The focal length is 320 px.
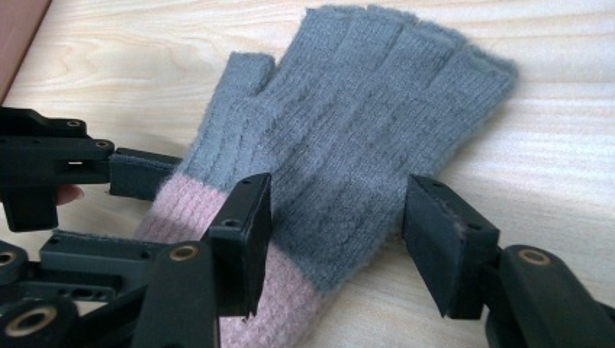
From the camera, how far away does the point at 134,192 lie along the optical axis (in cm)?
15.1

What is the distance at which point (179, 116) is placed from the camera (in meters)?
0.193

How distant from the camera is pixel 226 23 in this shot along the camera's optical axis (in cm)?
19.7

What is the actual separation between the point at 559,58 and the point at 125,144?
0.766 feet

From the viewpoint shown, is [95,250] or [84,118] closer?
[95,250]

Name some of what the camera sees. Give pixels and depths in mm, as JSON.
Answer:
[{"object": "grey palm", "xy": [348, 145], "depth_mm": 125}]

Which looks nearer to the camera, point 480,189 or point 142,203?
point 480,189

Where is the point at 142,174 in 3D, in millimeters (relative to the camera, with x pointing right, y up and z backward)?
(-76, 0, -145)

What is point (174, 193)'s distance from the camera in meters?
0.137

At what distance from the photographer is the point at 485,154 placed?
116 mm

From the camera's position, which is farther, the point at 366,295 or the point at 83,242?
the point at 366,295

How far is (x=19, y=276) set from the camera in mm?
77

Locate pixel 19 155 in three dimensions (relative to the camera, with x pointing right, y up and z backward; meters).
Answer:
(-0.118, 0.007, -0.128)

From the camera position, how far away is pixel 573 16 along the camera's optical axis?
11.5 centimetres

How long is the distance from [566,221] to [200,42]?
209 mm

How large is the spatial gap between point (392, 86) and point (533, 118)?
52 millimetres

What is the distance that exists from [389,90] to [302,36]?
5.2 centimetres

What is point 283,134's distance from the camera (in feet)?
0.427
